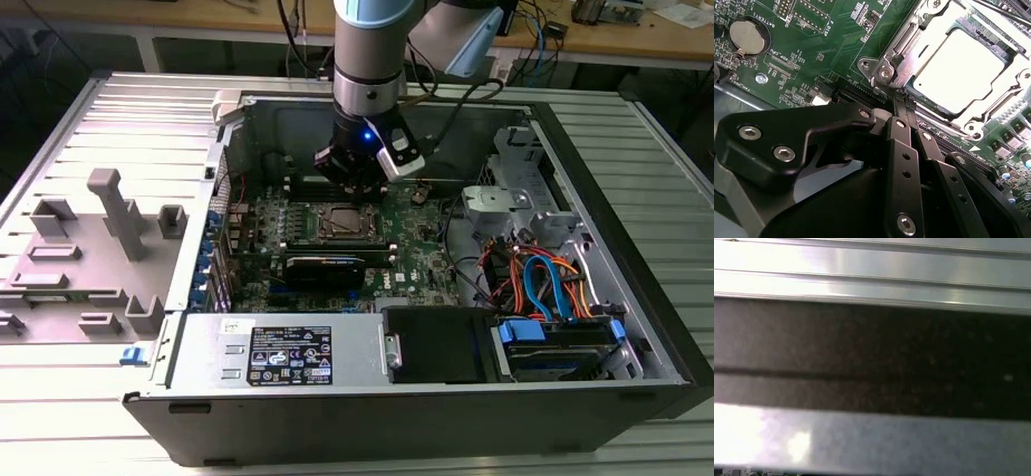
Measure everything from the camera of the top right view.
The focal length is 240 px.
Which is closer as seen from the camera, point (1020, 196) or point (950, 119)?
point (950, 119)

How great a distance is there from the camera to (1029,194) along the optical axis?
0.20 meters

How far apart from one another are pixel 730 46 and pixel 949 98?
0.14 m

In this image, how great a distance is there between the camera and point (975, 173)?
0.352 ft

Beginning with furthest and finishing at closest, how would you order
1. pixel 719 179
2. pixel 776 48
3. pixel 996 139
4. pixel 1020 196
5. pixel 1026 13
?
1. pixel 1020 196
2. pixel 996 139
3. pixel 776 48
4. pixel 1026 13
5. pixel 719 179

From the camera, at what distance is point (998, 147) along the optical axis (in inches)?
6.57

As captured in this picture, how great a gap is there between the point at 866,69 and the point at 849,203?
0.10m

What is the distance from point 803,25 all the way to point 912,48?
0.211 feet

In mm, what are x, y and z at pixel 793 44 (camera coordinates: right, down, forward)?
(-48, -45, 146)

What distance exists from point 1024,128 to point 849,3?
136mm

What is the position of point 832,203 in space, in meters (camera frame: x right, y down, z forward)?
(-0.012, 0.024, 0.070)

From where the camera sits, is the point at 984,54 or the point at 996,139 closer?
the point at 984,54

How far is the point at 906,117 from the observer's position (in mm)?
131

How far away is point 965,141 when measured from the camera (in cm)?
17.3

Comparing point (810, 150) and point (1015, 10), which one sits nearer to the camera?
point (810, 150)

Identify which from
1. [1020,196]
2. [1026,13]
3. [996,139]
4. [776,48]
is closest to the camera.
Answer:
[1026,13]

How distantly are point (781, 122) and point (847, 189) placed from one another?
0.03 metres

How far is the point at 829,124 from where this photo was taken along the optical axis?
0.307 feet

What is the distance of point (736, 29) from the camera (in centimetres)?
13.8

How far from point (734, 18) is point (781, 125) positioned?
9.7 cm

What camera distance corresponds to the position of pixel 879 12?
13.1cm

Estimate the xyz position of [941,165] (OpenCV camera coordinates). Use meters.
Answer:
(0.028, 0.019, 0.097)

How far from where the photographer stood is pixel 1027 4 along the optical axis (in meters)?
0.12
